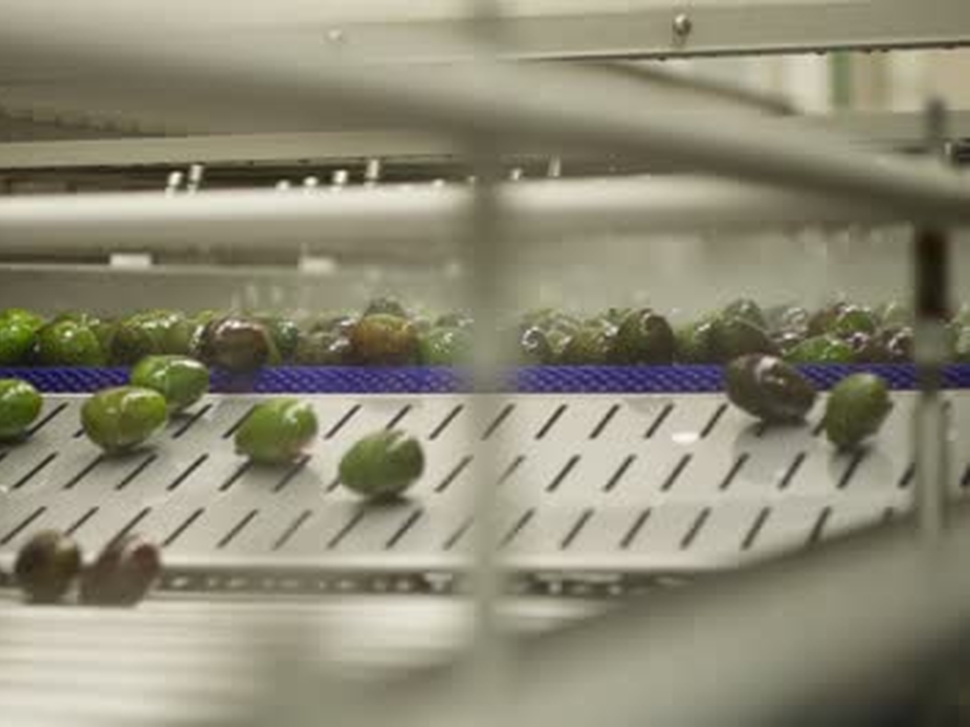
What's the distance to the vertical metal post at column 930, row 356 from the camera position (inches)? It's 104.4 in away.
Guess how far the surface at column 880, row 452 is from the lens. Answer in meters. 3.212 m.
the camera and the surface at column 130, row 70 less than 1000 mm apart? no
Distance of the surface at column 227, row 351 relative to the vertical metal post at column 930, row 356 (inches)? ~44.9 in
